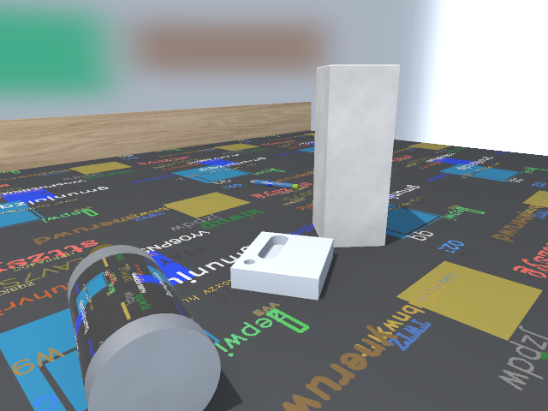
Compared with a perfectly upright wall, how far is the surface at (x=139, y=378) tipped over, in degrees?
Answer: 0
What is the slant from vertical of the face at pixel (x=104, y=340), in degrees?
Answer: 51
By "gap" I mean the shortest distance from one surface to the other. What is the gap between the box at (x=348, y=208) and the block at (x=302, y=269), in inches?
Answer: 0.8
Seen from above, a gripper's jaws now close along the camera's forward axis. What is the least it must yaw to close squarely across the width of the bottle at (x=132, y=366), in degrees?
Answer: 60
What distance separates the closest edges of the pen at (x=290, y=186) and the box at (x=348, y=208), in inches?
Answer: 6.7
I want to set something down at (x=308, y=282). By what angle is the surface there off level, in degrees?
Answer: 90
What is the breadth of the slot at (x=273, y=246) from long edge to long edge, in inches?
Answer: 0.8
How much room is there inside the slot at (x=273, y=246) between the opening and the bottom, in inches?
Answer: 0.4
